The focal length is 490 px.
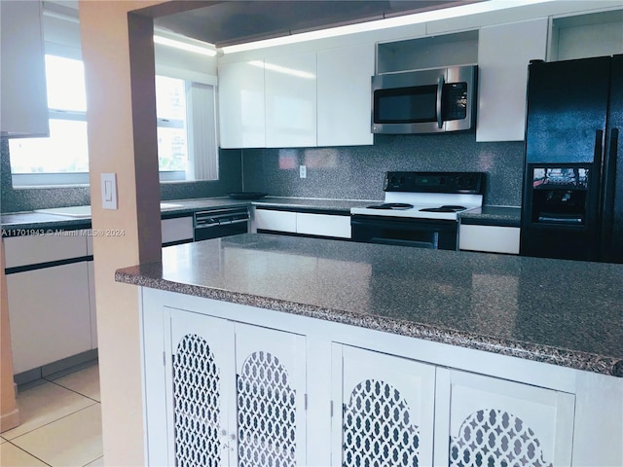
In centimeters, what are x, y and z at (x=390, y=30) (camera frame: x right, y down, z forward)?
(56, -144, 349)

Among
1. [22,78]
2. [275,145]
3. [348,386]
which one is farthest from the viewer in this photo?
[275,145]

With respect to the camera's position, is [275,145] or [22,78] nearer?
[22,78]

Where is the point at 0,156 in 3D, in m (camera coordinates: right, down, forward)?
(-1.93, -0.48, 3.05)

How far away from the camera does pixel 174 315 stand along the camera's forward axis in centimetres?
151

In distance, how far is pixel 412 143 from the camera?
3.83 m

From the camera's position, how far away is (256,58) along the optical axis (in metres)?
4.15

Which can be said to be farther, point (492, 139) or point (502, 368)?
point (492, 139)

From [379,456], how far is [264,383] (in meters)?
0.36

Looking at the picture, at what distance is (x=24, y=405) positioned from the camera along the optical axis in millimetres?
2654

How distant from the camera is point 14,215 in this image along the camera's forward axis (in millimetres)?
3035

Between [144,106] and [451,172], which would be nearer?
[144,106]

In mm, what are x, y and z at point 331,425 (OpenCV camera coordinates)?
(49, 473, 1207)

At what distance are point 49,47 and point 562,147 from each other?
128 inches

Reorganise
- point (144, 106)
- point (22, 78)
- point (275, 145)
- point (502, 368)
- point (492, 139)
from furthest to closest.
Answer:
point (275, 145) → point (492, 139) → point (22, 78) → point (144, 106) → point (502, 368)

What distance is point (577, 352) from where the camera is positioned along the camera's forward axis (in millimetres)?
840

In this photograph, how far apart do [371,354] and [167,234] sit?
2520 millimetres

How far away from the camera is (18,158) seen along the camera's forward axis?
3.23 m

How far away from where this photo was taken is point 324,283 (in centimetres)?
132

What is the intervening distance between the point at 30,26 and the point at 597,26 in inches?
129

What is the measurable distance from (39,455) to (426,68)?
337 cm

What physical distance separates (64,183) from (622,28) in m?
3.83

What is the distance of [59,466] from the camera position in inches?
83.8
